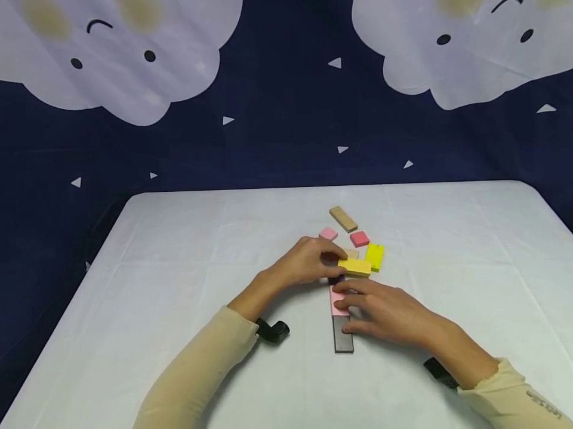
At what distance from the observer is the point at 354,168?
682 mm

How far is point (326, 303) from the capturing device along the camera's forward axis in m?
0.51

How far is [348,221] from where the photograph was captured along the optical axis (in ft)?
2.04

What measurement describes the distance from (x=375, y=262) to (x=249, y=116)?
407mm

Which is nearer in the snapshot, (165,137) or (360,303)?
(360,303)

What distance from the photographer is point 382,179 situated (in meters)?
0.70

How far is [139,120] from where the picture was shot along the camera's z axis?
22.36 inches

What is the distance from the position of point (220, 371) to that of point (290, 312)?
167 millimetres

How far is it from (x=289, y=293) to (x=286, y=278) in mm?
89

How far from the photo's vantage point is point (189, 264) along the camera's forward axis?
59.0cm

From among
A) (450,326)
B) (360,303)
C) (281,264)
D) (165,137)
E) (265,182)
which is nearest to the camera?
(450,326)

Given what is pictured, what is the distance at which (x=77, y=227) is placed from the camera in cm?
63.9

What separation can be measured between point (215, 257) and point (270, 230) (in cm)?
13.6

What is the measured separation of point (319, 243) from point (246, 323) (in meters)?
0.18

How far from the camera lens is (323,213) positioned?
0.65m

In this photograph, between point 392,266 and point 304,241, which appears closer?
point 304,241

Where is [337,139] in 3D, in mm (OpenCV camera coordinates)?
(112, -181, 616)

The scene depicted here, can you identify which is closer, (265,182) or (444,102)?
(444,102)

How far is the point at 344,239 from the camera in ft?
1.96

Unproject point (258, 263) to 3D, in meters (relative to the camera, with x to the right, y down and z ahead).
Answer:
(-0.057, 0.112, 0.576)

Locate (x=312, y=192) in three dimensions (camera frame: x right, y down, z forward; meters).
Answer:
(0.066, -0.061, 0.710)

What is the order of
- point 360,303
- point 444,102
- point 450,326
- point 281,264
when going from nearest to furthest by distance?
point 450,326
point 360,303
point 281,264
point 444,102

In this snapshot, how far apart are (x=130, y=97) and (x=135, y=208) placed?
310 mm
